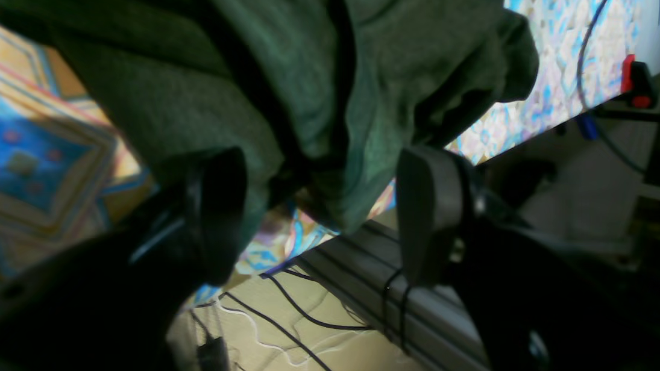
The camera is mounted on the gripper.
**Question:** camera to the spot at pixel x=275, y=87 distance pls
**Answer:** About 12 centimetres.

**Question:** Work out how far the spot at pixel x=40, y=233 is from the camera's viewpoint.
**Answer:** About 12 centimetres from the camera.

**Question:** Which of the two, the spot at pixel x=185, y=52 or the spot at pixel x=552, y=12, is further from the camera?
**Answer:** The spot at pixel x=552, y=12 lies farther out.

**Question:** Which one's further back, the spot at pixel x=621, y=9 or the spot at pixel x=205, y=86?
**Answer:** The more distant is the spot at pixel x=621, y=9.

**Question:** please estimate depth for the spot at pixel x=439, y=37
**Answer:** Approximately 16 centimetres.

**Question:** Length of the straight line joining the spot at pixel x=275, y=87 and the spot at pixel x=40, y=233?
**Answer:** It comes to 10 centimetres.

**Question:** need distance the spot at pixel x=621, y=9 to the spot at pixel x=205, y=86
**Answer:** Looks like 52 centimetres.

